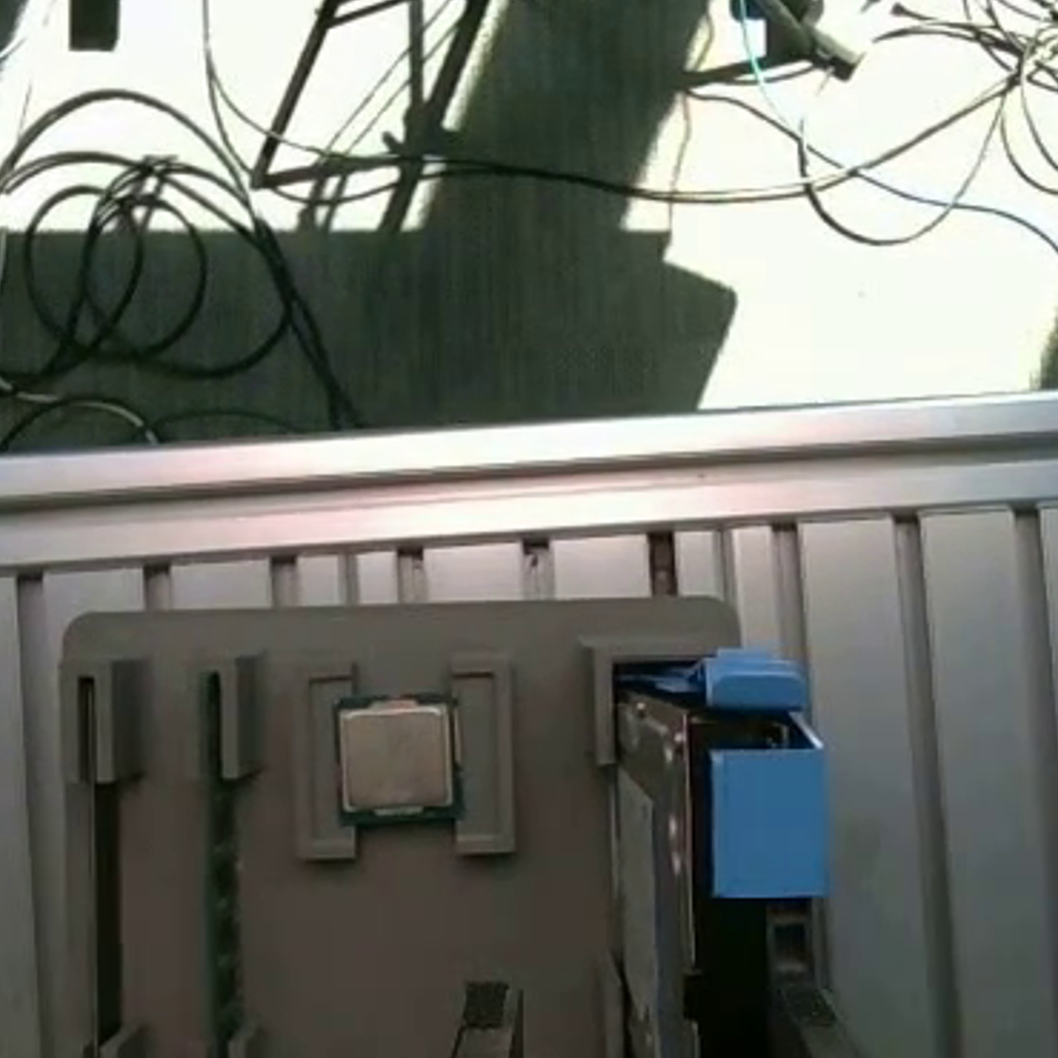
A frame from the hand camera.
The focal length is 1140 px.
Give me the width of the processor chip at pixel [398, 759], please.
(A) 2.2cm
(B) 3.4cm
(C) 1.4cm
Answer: (B) 3.4cm
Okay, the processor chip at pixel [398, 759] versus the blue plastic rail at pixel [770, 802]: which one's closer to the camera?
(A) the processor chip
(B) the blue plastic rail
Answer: (B) the blue plastic rail
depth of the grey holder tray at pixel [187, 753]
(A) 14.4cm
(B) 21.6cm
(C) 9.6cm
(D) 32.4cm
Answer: (D) 32.4cm
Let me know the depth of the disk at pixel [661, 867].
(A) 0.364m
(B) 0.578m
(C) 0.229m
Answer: (C) 0.229m
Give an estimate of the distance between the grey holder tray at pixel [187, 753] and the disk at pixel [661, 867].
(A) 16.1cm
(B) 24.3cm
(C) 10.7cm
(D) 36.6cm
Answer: (A) 16.1cm
